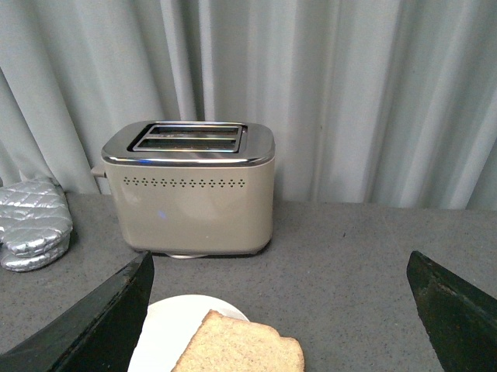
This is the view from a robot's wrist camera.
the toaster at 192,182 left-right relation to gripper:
left
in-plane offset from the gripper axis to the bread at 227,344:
left by 0.033 meters, down by 0.258 meters
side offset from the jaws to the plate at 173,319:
left by 0.108 meters
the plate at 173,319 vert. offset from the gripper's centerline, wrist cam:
down by 0.282 meters
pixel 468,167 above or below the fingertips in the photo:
above
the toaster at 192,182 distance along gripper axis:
0.295 meters
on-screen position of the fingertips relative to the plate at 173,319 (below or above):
above
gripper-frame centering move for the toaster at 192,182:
left by 0.086 meters, down by 0.133 meters
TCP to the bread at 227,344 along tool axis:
0.139 meters
